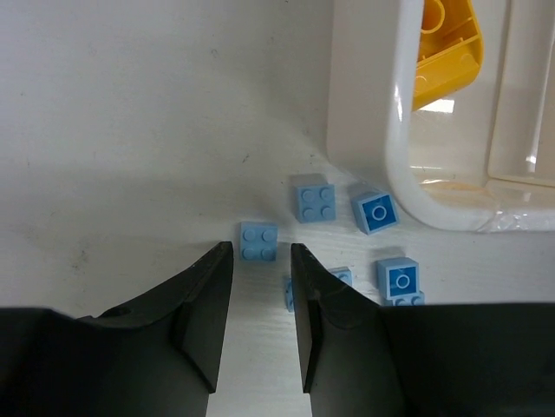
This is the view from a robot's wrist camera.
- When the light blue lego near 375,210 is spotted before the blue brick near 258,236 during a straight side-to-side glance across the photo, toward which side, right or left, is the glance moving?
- Left.
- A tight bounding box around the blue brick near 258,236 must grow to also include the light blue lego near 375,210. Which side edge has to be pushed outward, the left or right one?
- Right.
